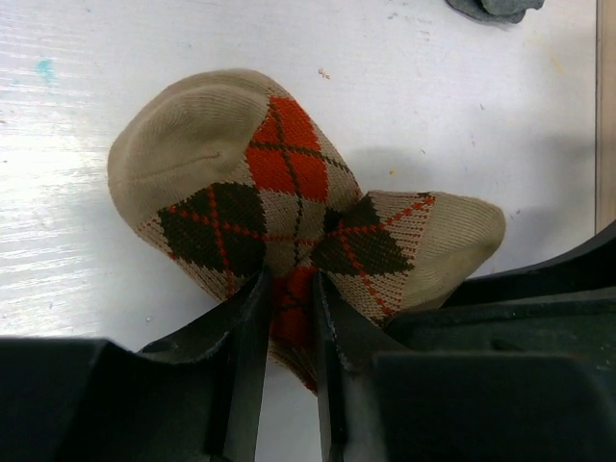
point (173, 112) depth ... 12.0 cm
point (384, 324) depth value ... 13.6 cm
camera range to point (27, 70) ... 12.1 cm
